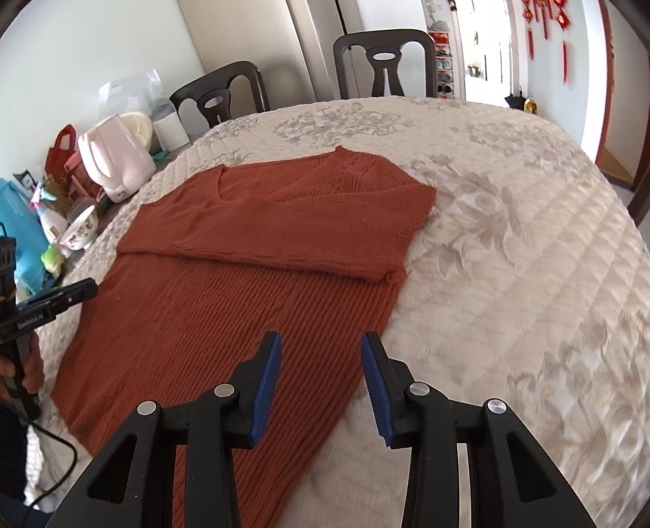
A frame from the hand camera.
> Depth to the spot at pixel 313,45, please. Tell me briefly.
30.9 inches.
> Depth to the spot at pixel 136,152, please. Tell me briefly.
18.4 inches.
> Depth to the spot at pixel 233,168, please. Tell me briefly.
14.2 inches.
